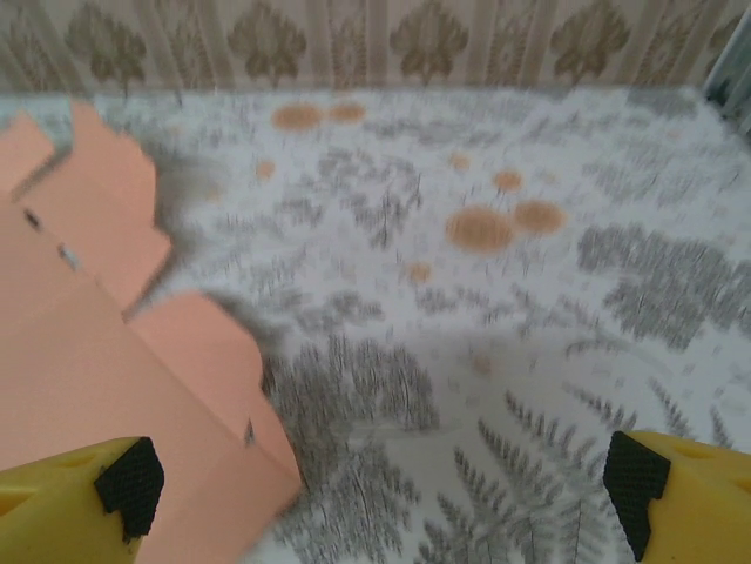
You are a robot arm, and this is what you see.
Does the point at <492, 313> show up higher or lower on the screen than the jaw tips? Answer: The point at <492, 313> is higher in the photo.
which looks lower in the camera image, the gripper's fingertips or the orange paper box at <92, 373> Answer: In the camera image, the gripper's fingertips appear lower than the orange paper box at <92, 373>.
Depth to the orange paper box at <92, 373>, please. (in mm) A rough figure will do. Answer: About 228 mm from the camera.
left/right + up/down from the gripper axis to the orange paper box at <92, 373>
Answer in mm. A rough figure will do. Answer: To line the gripper up with the orange paper box at <92, 373> in its own frame, it should move 144 mm to the left and 66 mm down.
